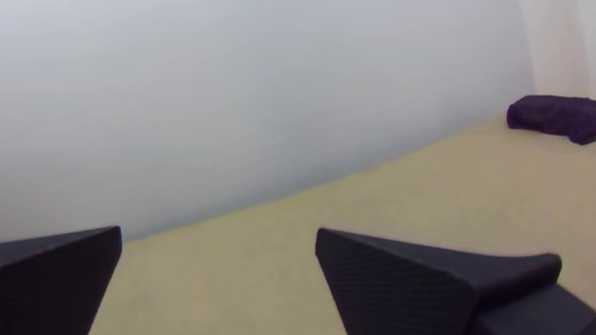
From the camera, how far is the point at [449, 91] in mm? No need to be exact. 770 mm.
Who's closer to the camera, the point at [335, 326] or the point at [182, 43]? The point at [335, 326].
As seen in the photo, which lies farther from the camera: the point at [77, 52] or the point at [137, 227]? The point at [137, 227].
